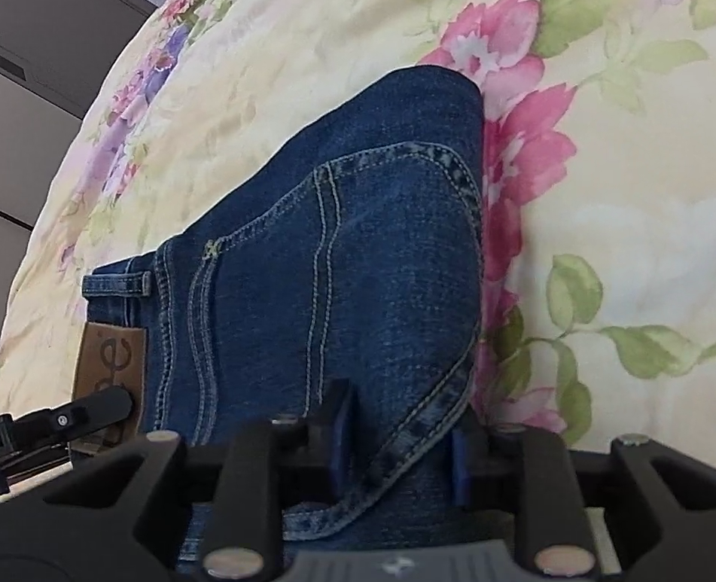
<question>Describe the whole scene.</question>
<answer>A folded piece of dark blue denim with light stitching and a brown patch lies on a cream fabric printed with pink flowers and green leaves. The black jaws of a gripper reach in from the bottom of the view, around part of the denim. A plain grey surface is visible in the upper left corner.</answer>
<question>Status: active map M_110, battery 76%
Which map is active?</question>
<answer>The active map is M_110.</answer>
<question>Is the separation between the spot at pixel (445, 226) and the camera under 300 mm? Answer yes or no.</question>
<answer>Yes</answer>
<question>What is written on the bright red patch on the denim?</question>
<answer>The patch is brown, with partly visible letters.</answer>
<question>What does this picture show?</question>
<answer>A robot gripper is positioned over a folded pair of blue jeans lying on a floral fabric.</answer>
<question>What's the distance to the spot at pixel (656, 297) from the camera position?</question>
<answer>Roughly 128 mm</answer>
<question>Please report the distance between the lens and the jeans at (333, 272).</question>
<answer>Roughly 174 mm</answer>
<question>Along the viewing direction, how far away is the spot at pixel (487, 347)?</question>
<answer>Roughly 161 mm</answer>
